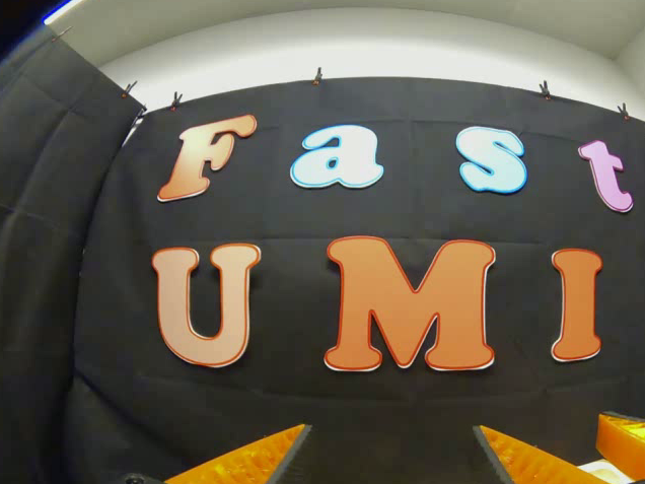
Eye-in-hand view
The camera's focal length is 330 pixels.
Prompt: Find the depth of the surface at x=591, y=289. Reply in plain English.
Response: Roughly 62.6 centimetres.

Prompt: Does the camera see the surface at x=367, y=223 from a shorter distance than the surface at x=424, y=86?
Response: yes

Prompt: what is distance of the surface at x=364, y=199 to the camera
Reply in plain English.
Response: Looks like 79.0 centimetres.

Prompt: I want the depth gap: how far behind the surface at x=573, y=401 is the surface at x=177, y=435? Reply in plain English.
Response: by 14.2 centimetres

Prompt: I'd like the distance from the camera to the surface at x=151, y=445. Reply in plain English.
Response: I'd say 68.7 centimetres.

